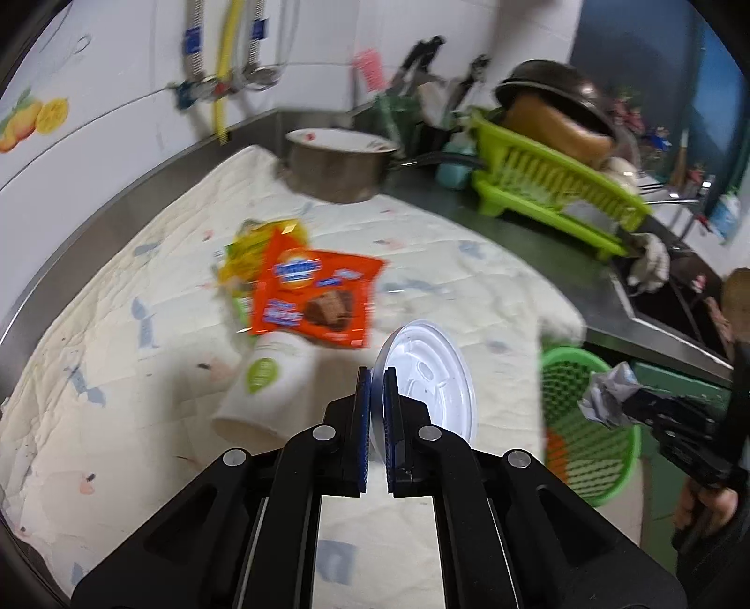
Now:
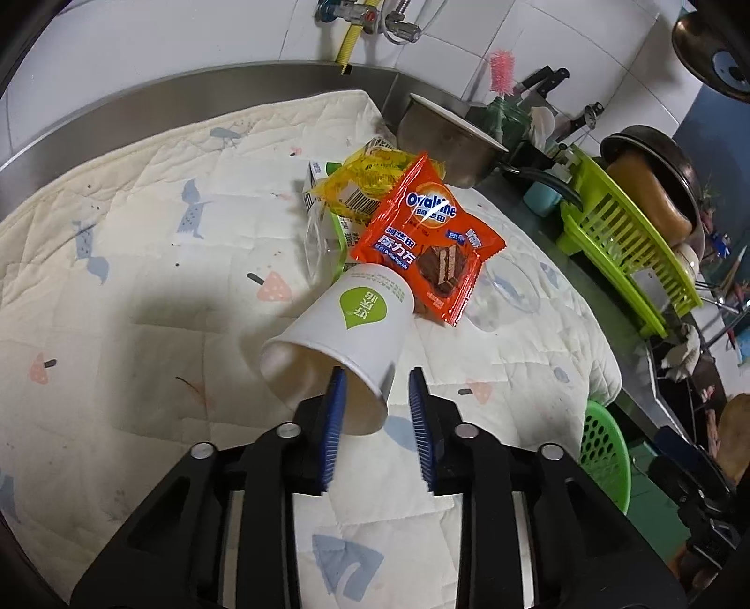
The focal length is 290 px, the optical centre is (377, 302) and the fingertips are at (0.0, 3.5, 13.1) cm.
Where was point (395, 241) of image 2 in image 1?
[278, 309]
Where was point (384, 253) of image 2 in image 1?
[274, 321]
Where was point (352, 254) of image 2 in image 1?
[254, 329]
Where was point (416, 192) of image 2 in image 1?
[280, 263]
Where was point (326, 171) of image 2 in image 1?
[226, 257]
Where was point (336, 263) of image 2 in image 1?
[250, 338]
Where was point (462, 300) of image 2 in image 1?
[364, 324]
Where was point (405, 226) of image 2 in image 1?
[280, 295]
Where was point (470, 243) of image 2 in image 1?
[348, 279]
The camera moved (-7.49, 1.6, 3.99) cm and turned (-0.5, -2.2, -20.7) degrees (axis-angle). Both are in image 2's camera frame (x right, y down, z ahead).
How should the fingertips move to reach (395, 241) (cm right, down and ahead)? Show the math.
Match in image 1: (278, 309)
Lens distortion: small
Corrected for the turn = (278, 309) rotated by (0.5, 2.2, 20.7) degrees = (294, 273)
Shift in x = 294 - 395 = -101 px
Pixels from centre = 294 - 377 = -83 px
Depth = (focal length × move right - pixels from centre × move ahead) / shift = (290 × (-7.49) - (-83) × 3.99) / (-101) = (-2172.1 - (-331.17)) / (-101) = -1840.93 / (-101) = 18.2 cm
Right of the camera = (x - centre x) × depth / focal length = (395 - 377) × 18.2 / 290 = 1.1 cm
Down from the camera = (y - centre y) × depth / focal length = (241 - 302) × 18.2 / 290 = -3.8 cm
From the fingertips = (right, down, depth) - fingertips = (1.1, -3.8, 18.2) - (0.0, 3.5, 13.1) = (1.1, -7.3, 5.1) cm
Between the fingers? no
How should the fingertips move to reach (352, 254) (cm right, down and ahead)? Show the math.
Match in image 1: (254, 329)
Lens distortion: too large to triangulate
Estimated depth ≈ 17.4 cm
Right of the camera = (x - centre x) × depth / focal length = (352 - 377) × 17.4 / 290 = -1.5 cm
Down from the camera = (y - centre y) × depth / focal length = (254 - 302) × 17.4 / 290 = -2.9 cm
From the fingertips = (right, down, depth) - fingertips = (-1.5, -2.9, 17.4) - (0.0, 3.5, 13.1) = (-1.5, -6.4, 4.3) cm
Between the fingers? no
